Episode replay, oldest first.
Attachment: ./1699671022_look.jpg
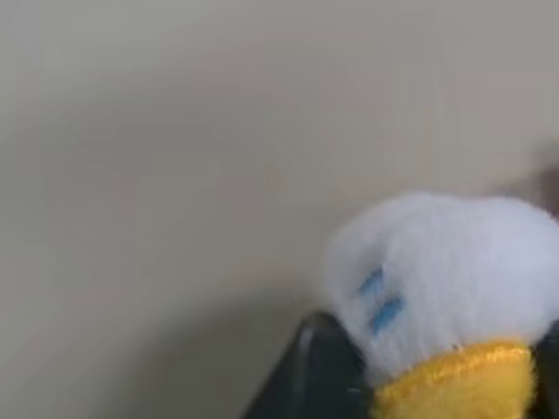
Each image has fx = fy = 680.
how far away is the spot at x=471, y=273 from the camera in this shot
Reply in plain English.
Looks like 0.077 metres.
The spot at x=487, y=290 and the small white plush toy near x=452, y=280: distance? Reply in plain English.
Estimated: 0.004 metres.
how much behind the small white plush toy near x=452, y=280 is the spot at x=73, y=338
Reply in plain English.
0.040 metres, approximately.
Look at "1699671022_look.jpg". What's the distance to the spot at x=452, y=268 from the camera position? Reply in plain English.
It's 0.078 metres away.
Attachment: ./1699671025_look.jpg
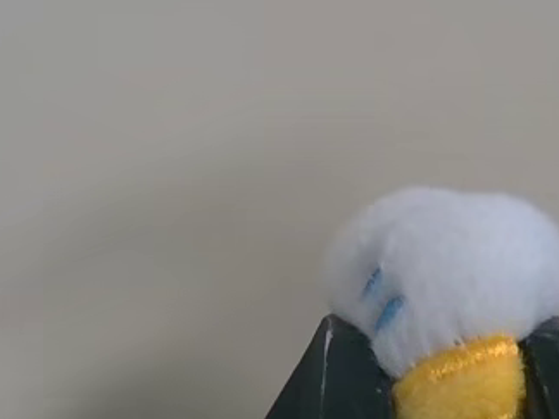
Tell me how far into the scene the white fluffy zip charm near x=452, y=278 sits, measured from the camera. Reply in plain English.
About 0.074 metres.
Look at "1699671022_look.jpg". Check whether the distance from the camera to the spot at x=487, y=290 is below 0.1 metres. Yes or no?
Yes.
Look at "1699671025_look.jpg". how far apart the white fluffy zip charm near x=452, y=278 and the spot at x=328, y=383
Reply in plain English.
roughly 0.018 metres
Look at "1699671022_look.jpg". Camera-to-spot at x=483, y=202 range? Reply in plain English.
About 0.088 metres from the camera.
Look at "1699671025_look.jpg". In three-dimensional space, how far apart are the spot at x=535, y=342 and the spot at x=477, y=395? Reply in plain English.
~0.010 metres
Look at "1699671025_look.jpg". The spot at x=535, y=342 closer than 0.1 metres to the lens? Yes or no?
Yes.
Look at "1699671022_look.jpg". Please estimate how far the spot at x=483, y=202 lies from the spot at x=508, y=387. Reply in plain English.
The distance is about 0.027 metres.
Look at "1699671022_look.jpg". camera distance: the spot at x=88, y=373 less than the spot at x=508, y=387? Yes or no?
No.
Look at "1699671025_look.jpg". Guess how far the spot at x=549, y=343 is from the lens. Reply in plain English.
0.071 metres.
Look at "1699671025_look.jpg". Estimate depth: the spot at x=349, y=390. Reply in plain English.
Close to 0.068 metres.
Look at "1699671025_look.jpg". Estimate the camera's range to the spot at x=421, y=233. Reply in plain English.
Maybe 0.079 metres.
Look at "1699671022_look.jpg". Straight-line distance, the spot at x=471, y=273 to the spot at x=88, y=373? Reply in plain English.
They're about 0.067 metres apart.
